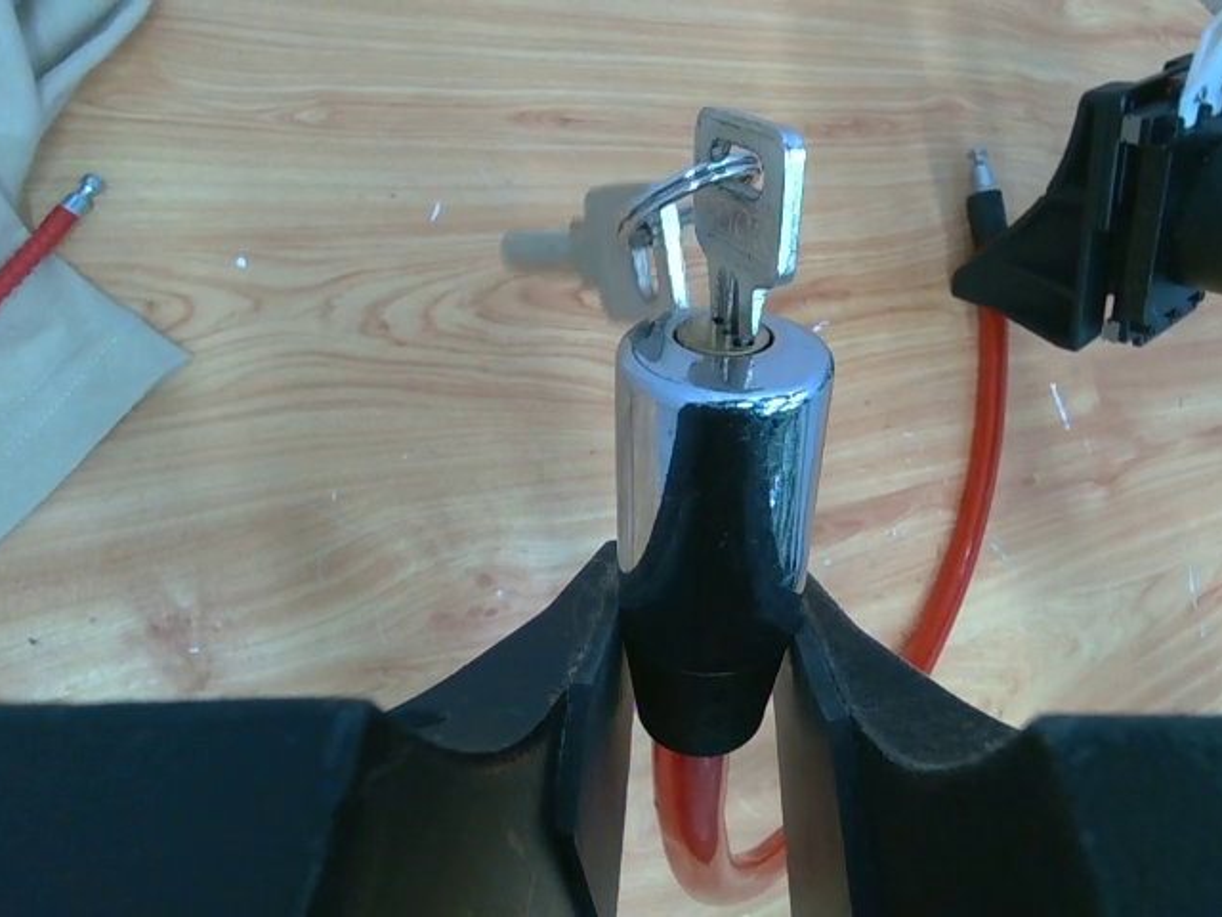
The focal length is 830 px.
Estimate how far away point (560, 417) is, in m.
0.304
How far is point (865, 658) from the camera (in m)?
0.094
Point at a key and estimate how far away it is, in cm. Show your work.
Position in the image: (745, 218)
Opposite edges: (744, 349), (751, 117)
Apparent size = sqrt((751 - 744)^2 + (349 - 117)^2) = 232 px
True size ≈ 2.5 cm
Distance = focal length * true size / apparent size = 830 * 2.5 / 232 = 8.9 cm
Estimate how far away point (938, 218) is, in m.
0.403
